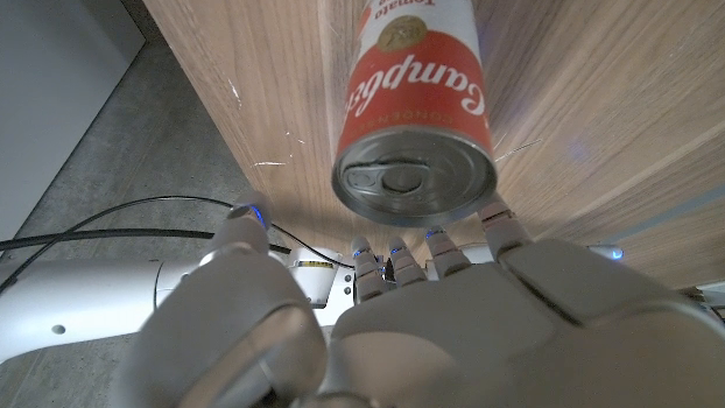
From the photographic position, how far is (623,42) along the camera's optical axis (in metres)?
0.145

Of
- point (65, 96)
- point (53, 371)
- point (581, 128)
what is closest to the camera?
point (581, 128)

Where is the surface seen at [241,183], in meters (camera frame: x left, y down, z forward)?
(0.431, -0.065, 0.921)

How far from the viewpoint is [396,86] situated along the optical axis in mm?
88

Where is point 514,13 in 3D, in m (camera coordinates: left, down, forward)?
(-0.079, -0.091, 0.139)

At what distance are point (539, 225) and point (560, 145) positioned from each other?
5.64 inches

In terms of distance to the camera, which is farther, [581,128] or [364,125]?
[581,128]

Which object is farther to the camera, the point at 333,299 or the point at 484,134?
the point at 333,299

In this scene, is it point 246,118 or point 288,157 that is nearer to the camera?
point 246,118

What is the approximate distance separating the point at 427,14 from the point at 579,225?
0.325 meters

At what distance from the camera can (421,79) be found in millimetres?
88

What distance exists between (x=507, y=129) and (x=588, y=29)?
7.0cm

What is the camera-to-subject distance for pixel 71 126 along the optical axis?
2.660 ft

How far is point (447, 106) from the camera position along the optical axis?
84 millimetres

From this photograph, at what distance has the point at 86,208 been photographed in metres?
0.788

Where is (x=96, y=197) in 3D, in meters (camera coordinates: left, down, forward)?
(0.836, -0.017, 0.805)

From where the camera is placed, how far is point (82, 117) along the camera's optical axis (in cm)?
83.8

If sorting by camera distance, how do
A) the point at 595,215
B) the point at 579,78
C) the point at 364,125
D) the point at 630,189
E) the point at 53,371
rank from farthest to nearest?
the point at 53,371 → the point at 595,215 → the point at 630,189 → the point at 579,78 → the point at 364,125

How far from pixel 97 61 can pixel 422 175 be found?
123.2 cm

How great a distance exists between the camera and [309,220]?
1.274ft

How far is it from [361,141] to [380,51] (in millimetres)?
37

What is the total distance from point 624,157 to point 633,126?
0.116 feet

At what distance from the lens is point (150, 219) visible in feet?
2.678
